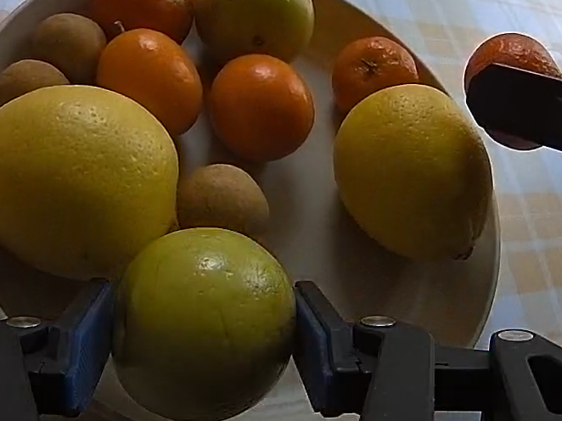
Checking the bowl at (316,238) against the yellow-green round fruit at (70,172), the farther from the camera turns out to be the bowl.
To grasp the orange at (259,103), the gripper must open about 4 centimetres.
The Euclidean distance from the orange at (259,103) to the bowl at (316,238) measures 5 centimetres.
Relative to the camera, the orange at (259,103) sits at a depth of 21 centimetres.
